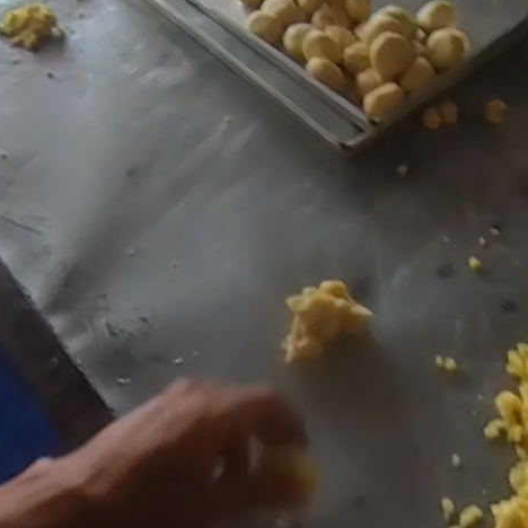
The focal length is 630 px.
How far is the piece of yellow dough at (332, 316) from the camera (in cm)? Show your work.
Endpoints: (284, 361), (371, 312)
True span ~ 7.5 cm
Apparent span = sqrt((371 - 284)**2 + (361 - 312)**2) = 100 px
Depth = focal length * true span / apparent span = 630 * 7.5 / 100 = 47.2 cm
